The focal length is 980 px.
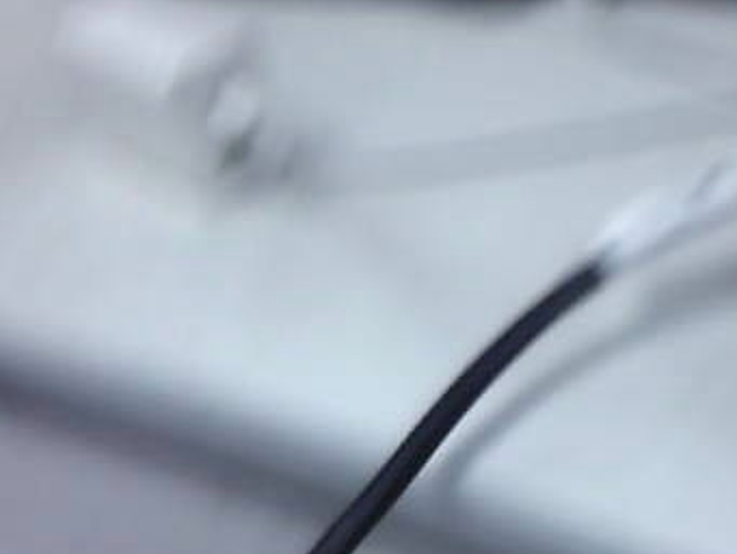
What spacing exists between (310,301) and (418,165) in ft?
0.215

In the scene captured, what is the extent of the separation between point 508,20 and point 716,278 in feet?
0.569

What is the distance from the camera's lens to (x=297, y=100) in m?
0.354

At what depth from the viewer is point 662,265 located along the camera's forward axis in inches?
9.57

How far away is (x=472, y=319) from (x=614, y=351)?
0.038m

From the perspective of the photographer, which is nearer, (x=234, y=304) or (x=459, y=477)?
(x=459, y=477)

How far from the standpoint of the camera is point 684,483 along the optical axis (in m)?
0.191

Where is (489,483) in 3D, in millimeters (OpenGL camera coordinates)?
(25, -43, -203)

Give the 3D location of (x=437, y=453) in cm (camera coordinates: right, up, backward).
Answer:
(1.5, -3.8, -21.1)

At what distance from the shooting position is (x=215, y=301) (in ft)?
0.894

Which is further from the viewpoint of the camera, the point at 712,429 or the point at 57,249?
the point at 57,249

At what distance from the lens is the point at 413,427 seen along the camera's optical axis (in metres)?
0.221

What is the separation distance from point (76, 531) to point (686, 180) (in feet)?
0.643

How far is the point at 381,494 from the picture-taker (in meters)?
0.197

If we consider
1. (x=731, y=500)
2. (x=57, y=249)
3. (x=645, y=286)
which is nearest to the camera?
(x=731, y=500)

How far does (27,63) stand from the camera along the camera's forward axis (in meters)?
0.424

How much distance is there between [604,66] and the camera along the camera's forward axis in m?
0.331
